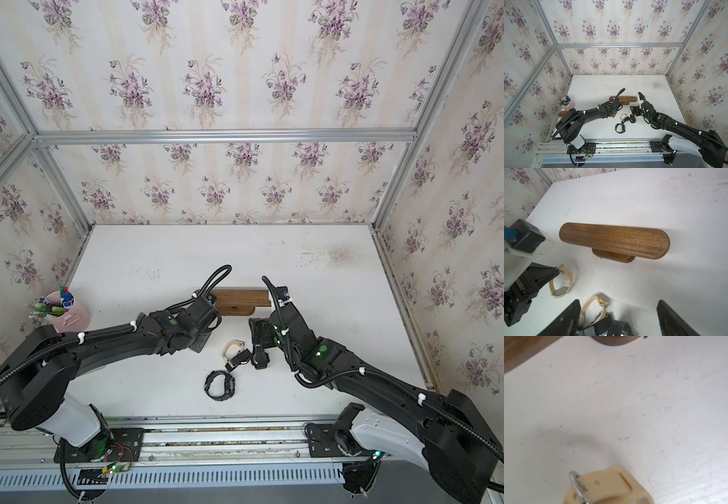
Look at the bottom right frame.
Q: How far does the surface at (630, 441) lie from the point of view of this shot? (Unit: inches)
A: 5
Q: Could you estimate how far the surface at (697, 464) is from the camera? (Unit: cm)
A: 13
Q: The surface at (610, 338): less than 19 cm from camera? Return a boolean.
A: true
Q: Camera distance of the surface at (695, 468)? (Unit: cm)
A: 13
